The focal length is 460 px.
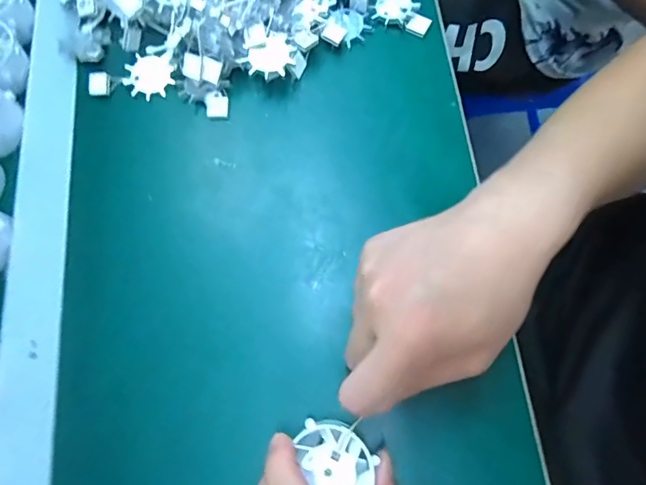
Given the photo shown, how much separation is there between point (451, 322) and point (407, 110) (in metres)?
0.192

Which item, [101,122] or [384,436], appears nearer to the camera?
[384,436]

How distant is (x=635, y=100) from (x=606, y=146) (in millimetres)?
43

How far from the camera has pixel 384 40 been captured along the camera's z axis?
371 millimetres

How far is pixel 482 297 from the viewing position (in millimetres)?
237

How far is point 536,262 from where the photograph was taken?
0.240 metres

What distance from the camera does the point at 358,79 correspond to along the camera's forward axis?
0.364 meters

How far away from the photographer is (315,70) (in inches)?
14.33

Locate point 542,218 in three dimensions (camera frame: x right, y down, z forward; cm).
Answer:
(11.8, -1.3, 24.7)

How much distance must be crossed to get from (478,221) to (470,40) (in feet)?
1.224

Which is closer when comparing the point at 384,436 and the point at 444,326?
the point at 444,326

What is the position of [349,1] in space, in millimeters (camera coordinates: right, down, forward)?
(21, -194, 370)

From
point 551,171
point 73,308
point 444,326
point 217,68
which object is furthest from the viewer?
point 217,68

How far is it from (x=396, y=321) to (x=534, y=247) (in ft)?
0.269

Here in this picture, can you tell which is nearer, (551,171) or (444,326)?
(444,326)

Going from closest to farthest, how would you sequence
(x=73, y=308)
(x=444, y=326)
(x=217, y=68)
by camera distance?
1. (x=444, y=326)
2. (x=73, y=308)
3. (x=217, y=68)

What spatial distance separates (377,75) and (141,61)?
0.185m

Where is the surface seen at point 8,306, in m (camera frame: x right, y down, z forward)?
(-0.221, 0.045, 0.324)

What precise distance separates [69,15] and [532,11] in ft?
1.587

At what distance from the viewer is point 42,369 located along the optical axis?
0.987ft

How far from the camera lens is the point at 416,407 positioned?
0.957ft

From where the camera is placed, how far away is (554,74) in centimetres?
59.2

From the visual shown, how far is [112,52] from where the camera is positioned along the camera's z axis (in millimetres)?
366
